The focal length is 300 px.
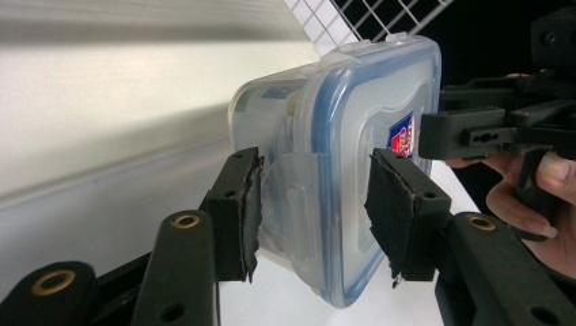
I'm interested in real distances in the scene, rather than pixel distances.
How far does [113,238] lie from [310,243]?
108mm

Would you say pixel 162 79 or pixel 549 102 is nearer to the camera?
pixel 549 102

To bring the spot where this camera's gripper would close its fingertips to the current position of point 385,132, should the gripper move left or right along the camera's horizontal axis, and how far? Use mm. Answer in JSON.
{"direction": "right", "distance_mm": 34}

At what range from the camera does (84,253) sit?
0.141m

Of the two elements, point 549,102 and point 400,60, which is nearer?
point 400,60

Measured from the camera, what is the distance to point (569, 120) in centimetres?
14.7

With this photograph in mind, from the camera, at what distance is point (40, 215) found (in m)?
0.138

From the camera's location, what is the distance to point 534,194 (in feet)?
0.656

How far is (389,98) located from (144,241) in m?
0.145

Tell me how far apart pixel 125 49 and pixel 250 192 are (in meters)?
0.166

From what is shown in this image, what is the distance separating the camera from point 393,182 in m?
0.087

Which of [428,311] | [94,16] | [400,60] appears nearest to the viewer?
[400,60]

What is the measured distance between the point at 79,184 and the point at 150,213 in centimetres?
3.8

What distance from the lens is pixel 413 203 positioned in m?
0.075

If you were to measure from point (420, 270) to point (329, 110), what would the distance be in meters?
0.051

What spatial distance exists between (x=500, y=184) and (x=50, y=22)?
31.6cm

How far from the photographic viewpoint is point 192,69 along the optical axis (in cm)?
22.0

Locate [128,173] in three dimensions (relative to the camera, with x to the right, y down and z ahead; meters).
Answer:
(-0.093, 0.006, 0.171)

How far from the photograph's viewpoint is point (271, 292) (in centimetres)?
18.9

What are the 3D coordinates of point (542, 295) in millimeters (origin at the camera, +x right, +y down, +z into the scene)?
(43, 22, 49)

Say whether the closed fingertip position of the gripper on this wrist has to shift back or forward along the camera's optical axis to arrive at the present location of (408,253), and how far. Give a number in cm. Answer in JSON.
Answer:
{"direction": "back", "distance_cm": 3.6}

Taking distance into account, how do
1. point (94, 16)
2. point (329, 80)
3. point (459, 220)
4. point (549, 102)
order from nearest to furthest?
point (459, 220)
point (329, 80)
point (549, 102)
point (94, 16)

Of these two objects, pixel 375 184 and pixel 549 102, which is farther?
pixel 549 102

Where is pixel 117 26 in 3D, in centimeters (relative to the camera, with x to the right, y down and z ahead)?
(-11.5, -9.2, 19.7)

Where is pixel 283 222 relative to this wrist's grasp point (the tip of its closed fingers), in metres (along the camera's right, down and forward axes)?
(-0.012, 0.016, 0.005)

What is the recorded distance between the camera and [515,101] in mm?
189

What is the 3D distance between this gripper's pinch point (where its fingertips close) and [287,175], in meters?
0.016
